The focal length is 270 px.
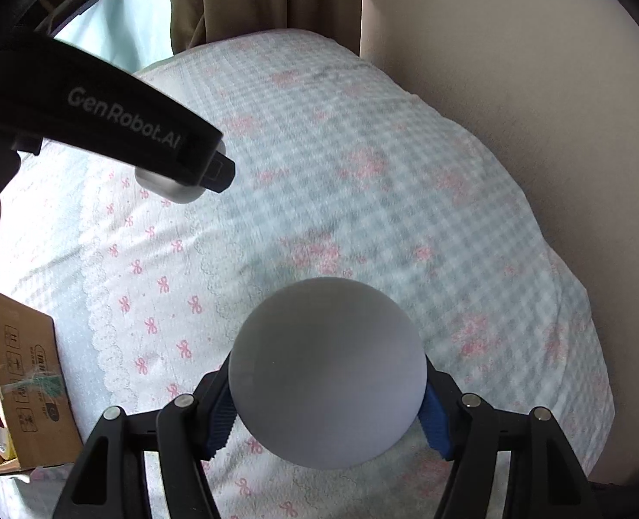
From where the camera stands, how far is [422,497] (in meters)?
0.13

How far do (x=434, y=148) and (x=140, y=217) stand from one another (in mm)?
341

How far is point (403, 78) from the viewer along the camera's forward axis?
1.716 ft

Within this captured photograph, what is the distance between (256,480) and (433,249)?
24.2cm

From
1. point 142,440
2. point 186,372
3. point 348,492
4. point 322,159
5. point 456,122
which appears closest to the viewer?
point 142,440

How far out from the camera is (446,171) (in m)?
0.26

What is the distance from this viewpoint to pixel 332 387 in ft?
0.25

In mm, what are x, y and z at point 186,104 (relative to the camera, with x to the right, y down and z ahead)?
(-197, -235, 309)

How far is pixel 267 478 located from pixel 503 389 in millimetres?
205

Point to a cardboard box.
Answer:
(32, 373)

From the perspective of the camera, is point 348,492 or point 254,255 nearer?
point 348,492

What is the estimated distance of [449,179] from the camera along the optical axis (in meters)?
0.26

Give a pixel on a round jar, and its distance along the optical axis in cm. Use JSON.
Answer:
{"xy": [326, 371], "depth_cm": 7.8}

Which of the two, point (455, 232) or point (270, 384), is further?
point (455, 232)

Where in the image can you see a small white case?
[168, 190]

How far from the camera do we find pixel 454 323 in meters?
0.19

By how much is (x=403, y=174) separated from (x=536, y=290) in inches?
7.39

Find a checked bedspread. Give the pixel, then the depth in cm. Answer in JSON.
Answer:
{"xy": [368, 178], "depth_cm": 25.1}

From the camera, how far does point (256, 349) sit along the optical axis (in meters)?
0.08

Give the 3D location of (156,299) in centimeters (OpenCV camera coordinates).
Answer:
(-14.5, 3.2, 20.1)

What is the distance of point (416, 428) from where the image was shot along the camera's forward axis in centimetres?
15.6
